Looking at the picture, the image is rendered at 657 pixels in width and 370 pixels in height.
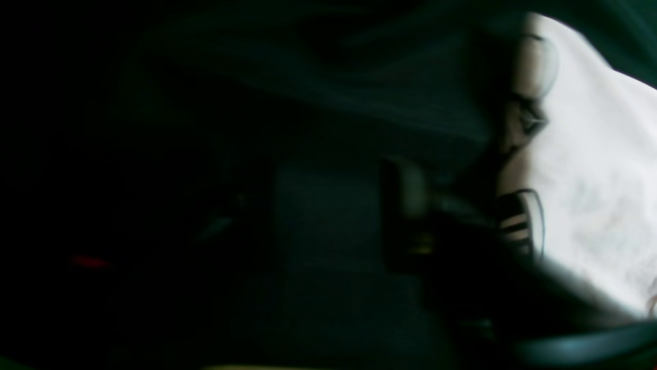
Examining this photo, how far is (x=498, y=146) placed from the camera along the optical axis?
0.205 m

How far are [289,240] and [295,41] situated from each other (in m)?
0.130

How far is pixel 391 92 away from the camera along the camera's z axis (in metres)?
0.195

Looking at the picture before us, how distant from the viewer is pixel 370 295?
20.6 centimetres

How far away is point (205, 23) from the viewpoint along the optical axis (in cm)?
17.3

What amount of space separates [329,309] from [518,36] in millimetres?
256

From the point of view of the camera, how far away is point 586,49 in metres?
0.227

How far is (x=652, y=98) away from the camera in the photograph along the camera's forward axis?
23.9 cm

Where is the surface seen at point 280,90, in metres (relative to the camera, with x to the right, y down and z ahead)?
(-0.034, -0.062, 0.177)

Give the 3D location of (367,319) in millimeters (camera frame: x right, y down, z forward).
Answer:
(25, 97, 205)

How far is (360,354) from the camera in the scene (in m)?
0.205

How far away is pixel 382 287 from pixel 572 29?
261 millimetres

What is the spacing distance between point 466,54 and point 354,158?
4.61 inches

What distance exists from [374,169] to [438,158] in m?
0.050

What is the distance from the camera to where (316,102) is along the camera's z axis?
184 mm

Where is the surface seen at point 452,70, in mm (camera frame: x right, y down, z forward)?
(88, -87, 206)

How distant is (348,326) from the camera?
7.99 inches

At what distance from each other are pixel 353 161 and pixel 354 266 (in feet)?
0.250
